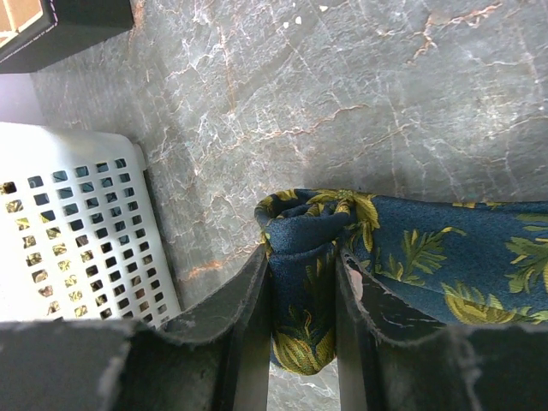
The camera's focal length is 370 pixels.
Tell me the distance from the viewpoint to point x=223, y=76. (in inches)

7.8 inches

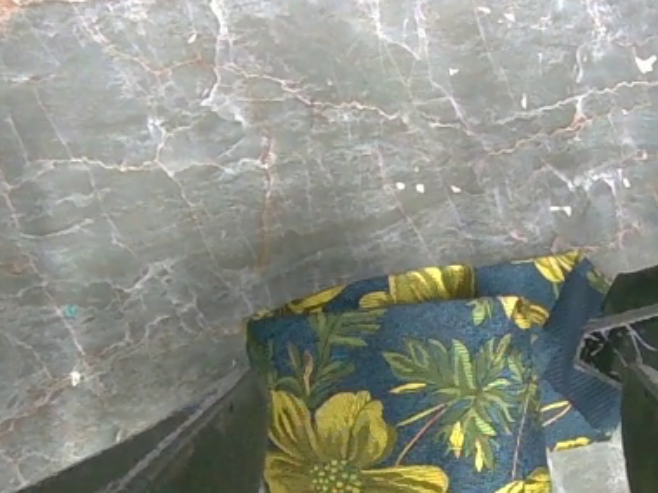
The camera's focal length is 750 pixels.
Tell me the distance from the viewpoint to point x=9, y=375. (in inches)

8.4 inches

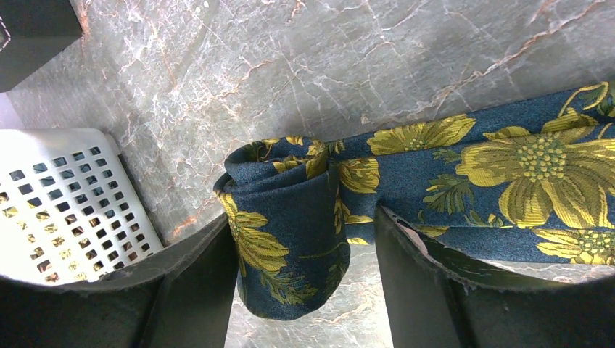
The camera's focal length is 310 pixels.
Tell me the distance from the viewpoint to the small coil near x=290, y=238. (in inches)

4.4 inches

